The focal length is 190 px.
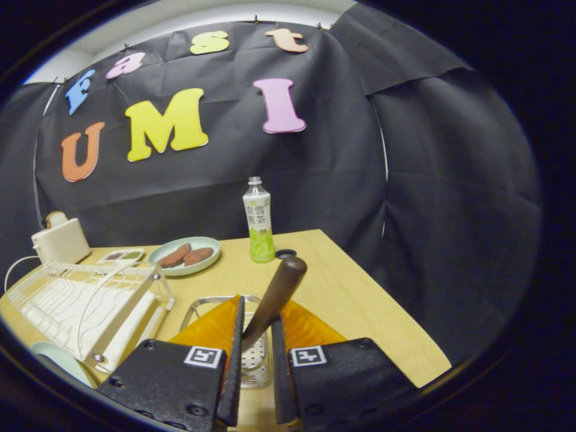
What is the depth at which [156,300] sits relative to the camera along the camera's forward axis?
0.253 meters

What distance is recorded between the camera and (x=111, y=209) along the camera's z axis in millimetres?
546

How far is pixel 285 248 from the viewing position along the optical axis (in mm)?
512

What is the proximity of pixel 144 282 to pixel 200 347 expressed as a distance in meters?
0.224

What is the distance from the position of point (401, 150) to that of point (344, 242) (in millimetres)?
511

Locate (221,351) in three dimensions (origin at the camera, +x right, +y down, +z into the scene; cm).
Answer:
(-2.5, 6.7, 5.9)

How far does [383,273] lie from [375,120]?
2.650ft

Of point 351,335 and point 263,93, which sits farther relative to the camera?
point 263,93

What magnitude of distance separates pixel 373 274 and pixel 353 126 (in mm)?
818

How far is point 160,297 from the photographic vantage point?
26.4cm

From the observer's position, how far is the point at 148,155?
0.561 meters

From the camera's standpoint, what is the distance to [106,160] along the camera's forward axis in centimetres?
49.5

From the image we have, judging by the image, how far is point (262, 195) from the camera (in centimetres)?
40.0

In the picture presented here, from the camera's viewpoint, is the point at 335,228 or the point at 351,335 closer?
the point at 351,335

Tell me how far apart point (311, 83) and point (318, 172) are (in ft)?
1.526

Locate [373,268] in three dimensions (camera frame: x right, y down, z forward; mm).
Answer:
(449, 300, 891)

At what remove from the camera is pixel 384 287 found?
79.6 centimetres

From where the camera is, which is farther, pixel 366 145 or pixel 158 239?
pixel 366 145

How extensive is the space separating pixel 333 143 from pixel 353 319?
0.707 meters

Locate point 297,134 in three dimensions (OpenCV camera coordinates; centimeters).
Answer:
(4.8, -35.5, 68.1)

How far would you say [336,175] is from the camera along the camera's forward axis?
745 mm
